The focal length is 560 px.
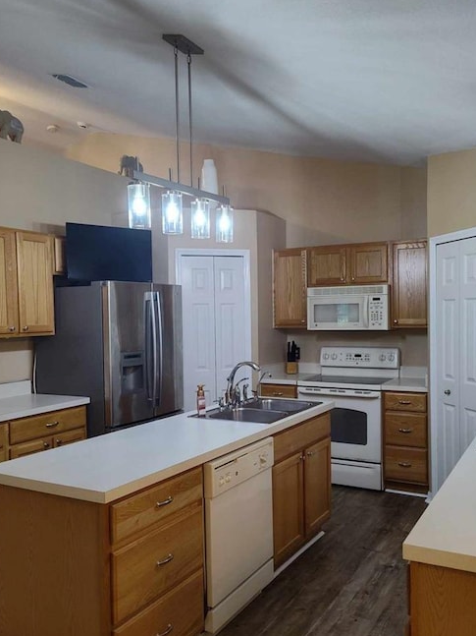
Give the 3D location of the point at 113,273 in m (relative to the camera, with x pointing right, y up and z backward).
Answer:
(-0.99, 0.35, -4.50)

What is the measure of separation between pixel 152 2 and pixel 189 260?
2.75 meters

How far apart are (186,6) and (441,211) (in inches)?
99.5

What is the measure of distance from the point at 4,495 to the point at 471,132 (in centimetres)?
314

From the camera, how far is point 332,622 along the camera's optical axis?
8.47 feet

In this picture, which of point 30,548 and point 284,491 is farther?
point 284,491

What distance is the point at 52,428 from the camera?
3705 millimetres

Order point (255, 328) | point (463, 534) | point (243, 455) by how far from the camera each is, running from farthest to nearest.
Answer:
1. point (255, 328)
2. point (243, 455)
3. point (463, 534)

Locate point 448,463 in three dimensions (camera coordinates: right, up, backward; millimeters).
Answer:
(1548, -1071, -4072)

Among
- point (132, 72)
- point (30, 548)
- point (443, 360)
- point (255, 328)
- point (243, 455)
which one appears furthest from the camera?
point (255, 328)

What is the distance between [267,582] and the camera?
286 cm

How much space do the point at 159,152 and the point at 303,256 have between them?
174 cm

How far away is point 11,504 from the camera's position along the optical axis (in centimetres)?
207

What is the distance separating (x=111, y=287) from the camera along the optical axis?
396cm

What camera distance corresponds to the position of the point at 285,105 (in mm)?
3502

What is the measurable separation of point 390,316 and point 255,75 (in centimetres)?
243

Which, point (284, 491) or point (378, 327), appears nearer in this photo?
point (284, 491)

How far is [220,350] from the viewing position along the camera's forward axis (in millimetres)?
5018

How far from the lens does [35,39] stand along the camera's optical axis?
3038 millimetres

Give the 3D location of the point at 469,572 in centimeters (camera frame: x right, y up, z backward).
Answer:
(54, -59, -128)

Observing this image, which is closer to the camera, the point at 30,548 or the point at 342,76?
the point at 30,548

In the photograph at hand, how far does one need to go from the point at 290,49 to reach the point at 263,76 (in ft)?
1.63

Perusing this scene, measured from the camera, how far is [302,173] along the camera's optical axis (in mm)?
5493
